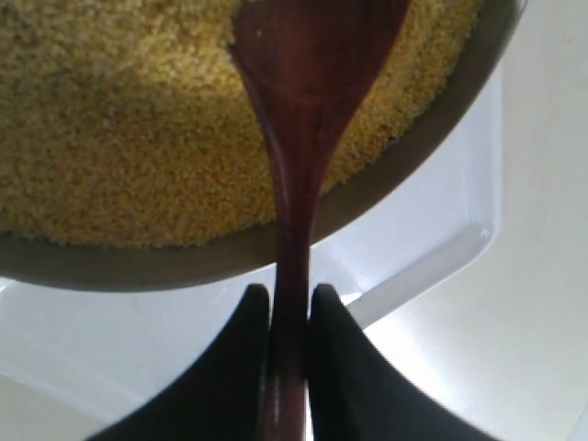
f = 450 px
What's the camera's distance to the wooden spoon near (308, 110) (millimeters)? Format: JSON
=> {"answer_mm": 98}
Less than 52 mm from the camera: is that where the metal bowl near (139, 262) is? Format: JSON
=> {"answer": false}
Estimate depth: the millet near (120, 129). Use millimeters. Format: JSON
=> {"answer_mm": 111}
What's nearer the camera in this picture, point (445, 106) or point (240, 390)? Format: JSON
=> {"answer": "point (240, 390)"}
Give me the depth of point (310, 129). Use millimeters. Format: JSON
=> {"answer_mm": 99}
